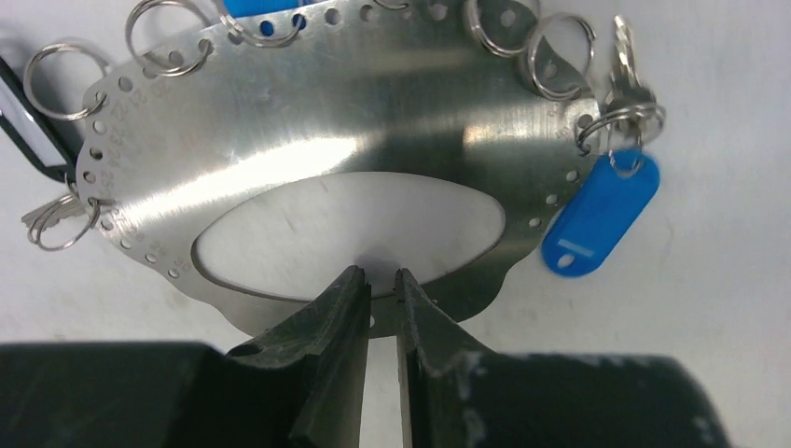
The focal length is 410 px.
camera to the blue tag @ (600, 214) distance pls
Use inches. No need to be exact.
Approx. 5 inches.
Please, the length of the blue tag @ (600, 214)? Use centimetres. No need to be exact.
Approx. 5 centimetres.
